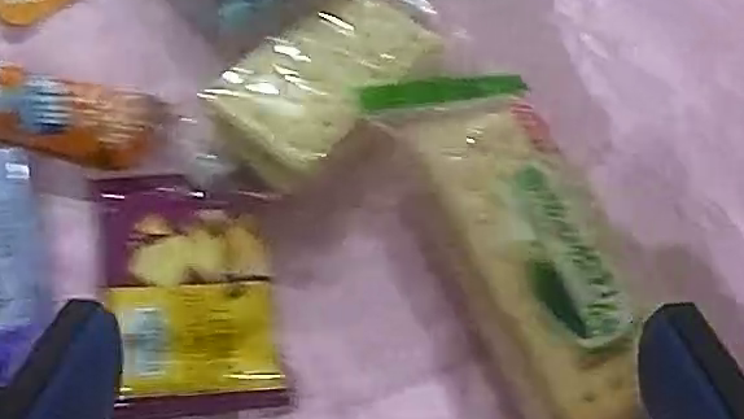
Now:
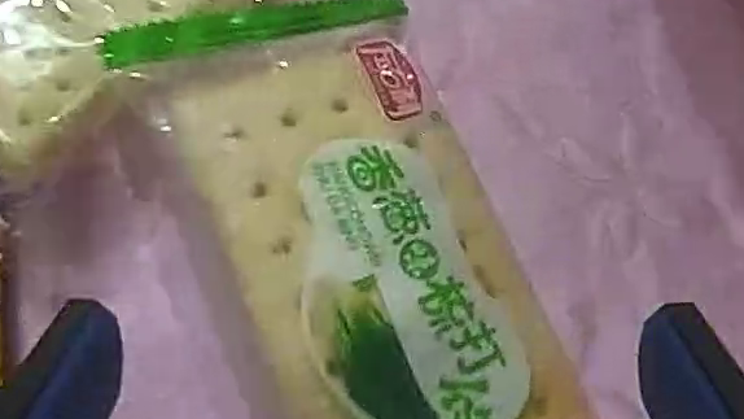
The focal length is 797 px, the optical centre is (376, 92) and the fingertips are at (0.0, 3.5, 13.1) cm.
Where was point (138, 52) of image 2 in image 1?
[380, 103]
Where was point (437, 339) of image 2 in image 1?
[582, 277]
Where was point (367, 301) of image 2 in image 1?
[541, 253]
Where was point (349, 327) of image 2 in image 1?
[534, 267]
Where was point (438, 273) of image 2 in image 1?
[578, 240]
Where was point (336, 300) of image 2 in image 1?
[524, 252]
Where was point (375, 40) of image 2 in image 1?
[519, 104]
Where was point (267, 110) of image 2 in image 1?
[467, 142]
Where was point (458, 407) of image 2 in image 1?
[598, 318]
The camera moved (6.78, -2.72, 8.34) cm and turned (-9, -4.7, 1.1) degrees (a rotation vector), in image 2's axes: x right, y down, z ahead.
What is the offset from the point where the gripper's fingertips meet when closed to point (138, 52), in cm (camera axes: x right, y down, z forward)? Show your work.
Match in image 1: (380, 103)
Lens distortion: small
Without the rotation = (380, 103) rotated by (9, 4.7, -1.1) degrees = (445, -24)
Disparity in x = 445 - 138 = 307 px
Pixels from centre = 445 - 376 = 69 px
Depth = (focal length · move right - pixels from centre · move ahead) / disparity = (797 · 6.78 - 69 · 8.34) / 307 = (5403.66 - 575.46) / 307 = 4828.2 / 307 = 15.7 cm
Right of the camera = (x - centre x) · depth / focal length = (138 - 376) · 15.7 / 797 = -4.7 cm
Down from the camera = (y - centre y) · depth / focal length = (52 - 92) · 15.7 / 797 = -0.8 cm
From the fingertips = (right, down, depth) - fingertips = (-4.7, -0.8, 15.7) - (0.0, 3.5, 13.1) = (-4.7, -4.3, 2.6) cm
Between the fingers? no
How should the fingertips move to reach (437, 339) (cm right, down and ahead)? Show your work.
Match in image 1: (582, 277)
Lens distortion: small
Without the rotation = (582, 277) rotated by (9, 4.7, -1.1) degrees = (650, 147)
Disparity in x = 650 - 437 = 213 px
Pixels from centre = 650 - 376 = 274 px
Depth = (focal length · move right - pixels from centre · move ahead) / disparity = (797 · 6.78 - 274 · 8.34) / 213 = (5403.66 - 2285.16) / 213 = 3118.5 / 213 = 14.6 cm
Right of the camera ≈ 1.2 cm
Down from the camera ≈ 4.7 cm
From the fingertips = (right, down, depth) - fingertips = (1.2, 4.7, 14.6) - (0.0, 3.5, 13.1) = (1.2, 1.2, 1.5) cm
Between the fingers? maybe
